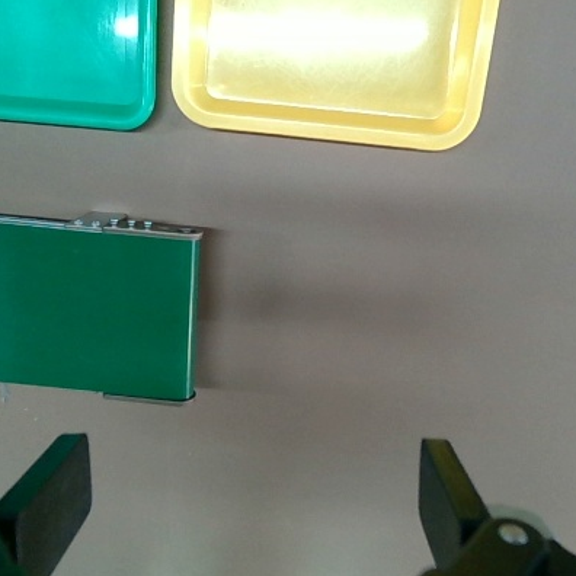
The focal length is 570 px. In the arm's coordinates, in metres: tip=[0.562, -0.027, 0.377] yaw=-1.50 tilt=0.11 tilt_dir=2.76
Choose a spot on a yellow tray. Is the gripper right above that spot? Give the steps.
Yellow tray: pixel (333, 15)
Where the gripper would land: (301, 223)
Gap right in the image ~ 0.031 m
Gap up in the image ~ 0.185 m
Image right, in the arm's axes = (cos(yaw), sin(yaw)) = (cos(-1.50), sin(-1.50)) = (0.071, -0.997)
Image up, in the arm's axes = (-sin(yaw), cos(yaw)) = (0.997, 0.071)
Move = gap right * image right + gap up * image up = 0.031 * (0.071, -0.997) + 0.185 * (0.997, 0.071) = (0.187, -0.018) m
Goal = tip + move = (0.562, -0.027) + (0.187, -0.018) = (0.749, -0.045) m
Distance to move = sqrt(0.187**2 + (-0.018)**2) = 0.188 m
Lined up (within 0.02 m)? 0.188 >= 0.02, so no
